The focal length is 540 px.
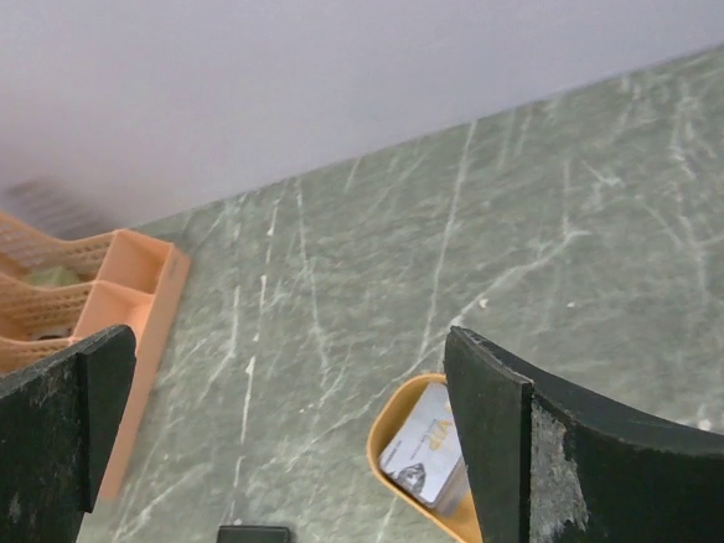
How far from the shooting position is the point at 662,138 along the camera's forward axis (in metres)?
0.552

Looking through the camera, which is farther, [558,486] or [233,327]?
[233,327]

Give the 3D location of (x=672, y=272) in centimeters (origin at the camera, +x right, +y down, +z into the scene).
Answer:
(25.9, 0.1, 47.7)

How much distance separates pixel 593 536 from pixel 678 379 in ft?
1.355

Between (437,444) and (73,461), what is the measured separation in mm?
362

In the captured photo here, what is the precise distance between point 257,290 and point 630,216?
409mm

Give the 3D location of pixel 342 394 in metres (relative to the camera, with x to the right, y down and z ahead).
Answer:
(-0.020, 0.123, 0.535)

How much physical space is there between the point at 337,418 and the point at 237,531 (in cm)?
13.9

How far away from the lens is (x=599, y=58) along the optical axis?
602 millimetres

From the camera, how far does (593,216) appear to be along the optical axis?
1.754 feet

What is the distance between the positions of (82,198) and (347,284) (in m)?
0.488

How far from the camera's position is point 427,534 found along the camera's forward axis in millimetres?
436

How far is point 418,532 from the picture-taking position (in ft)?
1.444

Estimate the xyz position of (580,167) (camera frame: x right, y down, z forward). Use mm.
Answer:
(221, -105, 570)

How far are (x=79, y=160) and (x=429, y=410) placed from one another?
2.004ft

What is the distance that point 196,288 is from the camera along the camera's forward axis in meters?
0.707

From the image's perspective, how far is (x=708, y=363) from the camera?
0.429 meters

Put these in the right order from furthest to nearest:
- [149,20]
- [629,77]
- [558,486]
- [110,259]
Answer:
[110,259] > [629,77] > [149,20] > [558,486]

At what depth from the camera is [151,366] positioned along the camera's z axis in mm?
647

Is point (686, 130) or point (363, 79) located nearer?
point (686, 130)

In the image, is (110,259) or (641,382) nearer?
(641,382)

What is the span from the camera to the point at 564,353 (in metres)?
0.474

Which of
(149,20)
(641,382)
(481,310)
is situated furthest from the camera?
(149,20)
